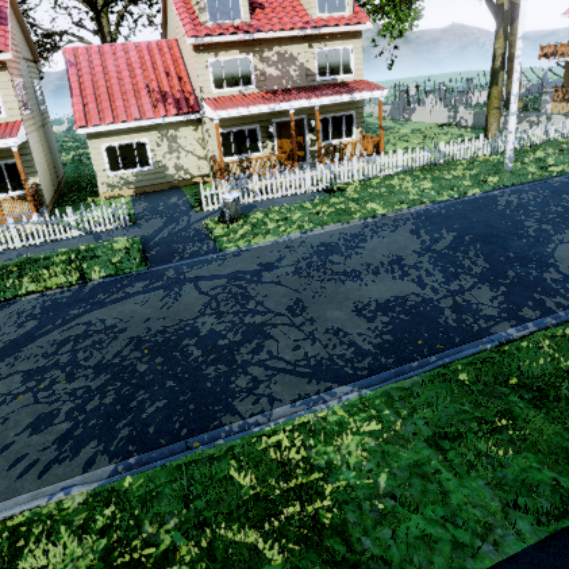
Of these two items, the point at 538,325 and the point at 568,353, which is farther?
the point at 538,325

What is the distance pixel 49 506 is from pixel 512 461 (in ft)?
19.3

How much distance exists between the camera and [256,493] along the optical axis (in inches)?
227

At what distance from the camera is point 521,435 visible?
6.19 m

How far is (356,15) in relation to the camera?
18.7 m

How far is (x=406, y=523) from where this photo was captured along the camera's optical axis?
5.27 meters

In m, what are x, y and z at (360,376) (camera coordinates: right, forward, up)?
(1.26, 7.65, -1.49)

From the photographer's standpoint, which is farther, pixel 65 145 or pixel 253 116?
pixel 65 145

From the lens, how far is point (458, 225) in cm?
1328

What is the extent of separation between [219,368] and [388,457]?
3.32 metres

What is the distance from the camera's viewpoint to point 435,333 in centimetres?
853

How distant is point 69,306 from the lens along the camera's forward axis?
10.7 m

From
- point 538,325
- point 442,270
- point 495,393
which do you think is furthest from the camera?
point 442,270

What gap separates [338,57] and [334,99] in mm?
3020

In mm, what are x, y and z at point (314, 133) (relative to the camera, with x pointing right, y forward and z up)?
(1414, 20268, 7413)

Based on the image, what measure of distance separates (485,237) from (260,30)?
1278cm

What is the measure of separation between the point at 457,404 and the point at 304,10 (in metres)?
18.3

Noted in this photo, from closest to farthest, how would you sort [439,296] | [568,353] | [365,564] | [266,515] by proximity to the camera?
[365,564], [266,515], [568,353], [439,296]

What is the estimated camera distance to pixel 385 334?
8.61 meters

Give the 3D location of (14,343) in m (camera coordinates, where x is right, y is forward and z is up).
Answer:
(-5.85, 9.33, -1.23)

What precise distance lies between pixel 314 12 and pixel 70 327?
16.6m

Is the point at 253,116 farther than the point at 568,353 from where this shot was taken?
Yes

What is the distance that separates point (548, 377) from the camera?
282 inches
